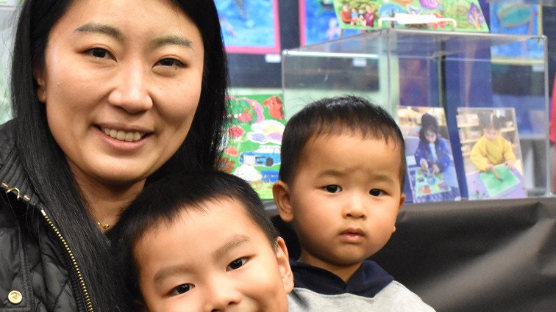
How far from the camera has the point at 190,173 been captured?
159 cm

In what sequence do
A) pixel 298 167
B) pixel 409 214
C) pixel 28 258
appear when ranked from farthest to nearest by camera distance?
1. pixel 409 214
2. pixel 298 167
3. pixel 28 258

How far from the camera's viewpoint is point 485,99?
11.3ft

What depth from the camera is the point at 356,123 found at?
1899 millimetres

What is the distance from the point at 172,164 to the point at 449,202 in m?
0.94

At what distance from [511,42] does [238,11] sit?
109 centimetres

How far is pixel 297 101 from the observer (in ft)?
10.4

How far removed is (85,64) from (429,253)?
1.17m

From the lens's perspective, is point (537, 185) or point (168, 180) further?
point (537, 185)

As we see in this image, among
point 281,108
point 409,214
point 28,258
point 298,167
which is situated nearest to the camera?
point 28,258

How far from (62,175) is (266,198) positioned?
4.11 ft

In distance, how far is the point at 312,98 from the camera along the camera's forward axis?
10.6ft

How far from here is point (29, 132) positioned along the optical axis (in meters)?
1.53

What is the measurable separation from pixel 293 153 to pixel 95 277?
2.11ft

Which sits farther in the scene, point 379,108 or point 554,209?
point 554,209

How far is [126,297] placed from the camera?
1.49 m

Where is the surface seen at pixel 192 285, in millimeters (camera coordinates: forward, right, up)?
(1419, -135, -205)

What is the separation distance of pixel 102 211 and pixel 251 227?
1.08 ft

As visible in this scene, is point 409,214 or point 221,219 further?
point 409,214

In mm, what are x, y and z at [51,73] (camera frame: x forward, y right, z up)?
(1536, -388, 142)

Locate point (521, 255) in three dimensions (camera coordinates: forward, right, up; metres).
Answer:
(2.43, 0.63, -0.26)

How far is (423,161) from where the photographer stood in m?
2.99

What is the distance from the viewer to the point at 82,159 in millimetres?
1539
